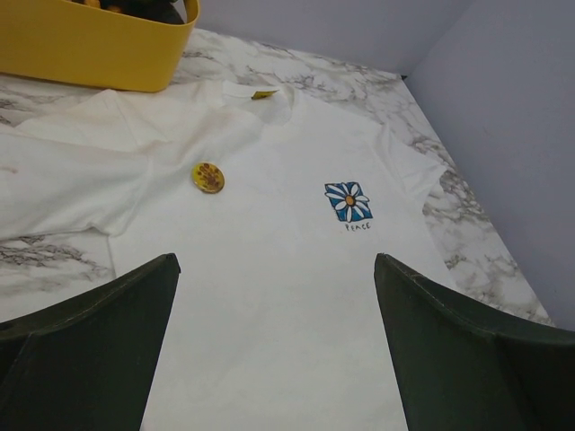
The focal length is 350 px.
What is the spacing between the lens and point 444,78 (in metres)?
0.858

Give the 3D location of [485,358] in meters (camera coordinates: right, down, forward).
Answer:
(0.037, 0.026, 0.066)

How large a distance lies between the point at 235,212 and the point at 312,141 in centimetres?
21.8

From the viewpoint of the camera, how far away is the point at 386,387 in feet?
1.377

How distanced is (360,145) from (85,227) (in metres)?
0.475

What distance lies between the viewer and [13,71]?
15.38 inches

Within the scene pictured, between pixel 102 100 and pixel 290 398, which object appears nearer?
pixel 290 398

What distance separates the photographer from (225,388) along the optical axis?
1.110 feet

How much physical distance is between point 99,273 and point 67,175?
10.0cm

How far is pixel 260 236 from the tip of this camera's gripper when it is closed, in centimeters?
29.8

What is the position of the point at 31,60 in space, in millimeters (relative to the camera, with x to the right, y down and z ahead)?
(-285, -176, 384)

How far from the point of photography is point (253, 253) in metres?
0.429

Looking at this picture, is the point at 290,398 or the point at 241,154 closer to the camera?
the point at 290,398

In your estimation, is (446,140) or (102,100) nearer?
(102,100)

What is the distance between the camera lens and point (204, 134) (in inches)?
18.64

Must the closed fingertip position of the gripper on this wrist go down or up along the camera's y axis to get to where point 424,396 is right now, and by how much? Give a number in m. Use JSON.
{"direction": "down", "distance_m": 0.031}

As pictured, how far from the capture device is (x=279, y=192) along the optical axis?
50.0 centimetres

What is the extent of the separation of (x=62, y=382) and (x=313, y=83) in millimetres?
696

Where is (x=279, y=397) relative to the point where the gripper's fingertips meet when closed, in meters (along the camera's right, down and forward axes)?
(-0.004, 0.163, 0.209)

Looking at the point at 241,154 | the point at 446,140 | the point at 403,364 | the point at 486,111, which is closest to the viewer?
the point at 403,364

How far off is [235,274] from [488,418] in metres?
0.351

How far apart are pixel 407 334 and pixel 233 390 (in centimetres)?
28.0

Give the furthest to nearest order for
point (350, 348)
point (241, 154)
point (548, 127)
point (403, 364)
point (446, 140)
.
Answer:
point (446, 140) > point (548, 127) > point (241, 154) > point (350, 348) > point (403, 364)

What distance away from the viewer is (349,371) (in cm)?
40.8

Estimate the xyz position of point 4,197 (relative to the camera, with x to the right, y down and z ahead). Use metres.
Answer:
(-0.247, -0.019, 0.300)

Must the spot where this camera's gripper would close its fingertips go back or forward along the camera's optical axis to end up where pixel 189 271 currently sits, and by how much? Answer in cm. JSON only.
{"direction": "forward", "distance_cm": 23.2}

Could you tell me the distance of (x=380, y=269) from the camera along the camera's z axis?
0.481 feet
